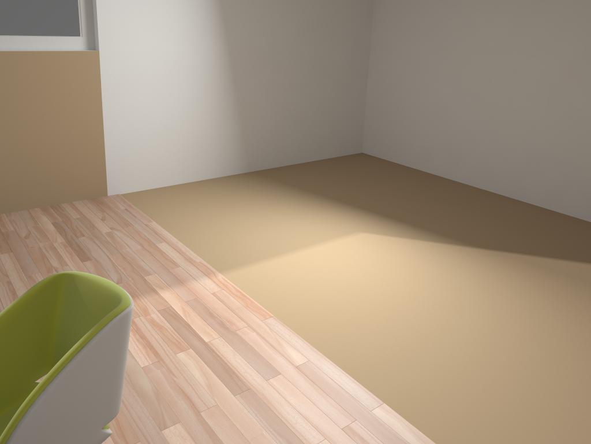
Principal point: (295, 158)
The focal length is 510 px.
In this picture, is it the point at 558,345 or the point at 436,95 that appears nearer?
the point at 558,345

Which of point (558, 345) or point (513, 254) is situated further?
point (513, 254)

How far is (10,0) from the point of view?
12.9 feet

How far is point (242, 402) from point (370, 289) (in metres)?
1.23

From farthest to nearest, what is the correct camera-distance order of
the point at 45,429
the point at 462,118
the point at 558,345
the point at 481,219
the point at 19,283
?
the point at 462,118 > the point at 481,219 > the point at 19,283 > the point at 558,345 > the point at 45,429

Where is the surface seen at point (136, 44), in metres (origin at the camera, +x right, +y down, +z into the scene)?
(-1.41, -1.02, 4.51)

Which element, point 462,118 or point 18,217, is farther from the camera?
point 462,118

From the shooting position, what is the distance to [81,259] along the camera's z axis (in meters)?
3.43

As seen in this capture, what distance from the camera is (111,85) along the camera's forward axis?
446 cm

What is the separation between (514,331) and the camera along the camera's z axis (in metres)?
2.81

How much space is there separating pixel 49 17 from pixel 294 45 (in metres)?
2.46

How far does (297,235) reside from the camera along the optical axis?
3979 mm

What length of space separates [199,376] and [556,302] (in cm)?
220

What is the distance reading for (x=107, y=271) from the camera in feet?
10.8

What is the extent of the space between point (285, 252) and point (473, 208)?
2.04 meters

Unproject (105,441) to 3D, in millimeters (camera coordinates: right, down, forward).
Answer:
(-736, 1096, 1972)

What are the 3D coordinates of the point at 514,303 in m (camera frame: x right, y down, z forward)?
(1.33, 0.88, 3.10)

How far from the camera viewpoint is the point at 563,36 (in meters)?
4.48

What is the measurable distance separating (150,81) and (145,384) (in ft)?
9.89

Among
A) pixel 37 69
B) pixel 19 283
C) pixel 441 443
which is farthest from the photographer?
pixel 37 69

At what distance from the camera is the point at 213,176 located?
17.5ft

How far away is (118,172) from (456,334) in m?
3.26

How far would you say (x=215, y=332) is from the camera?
269cm
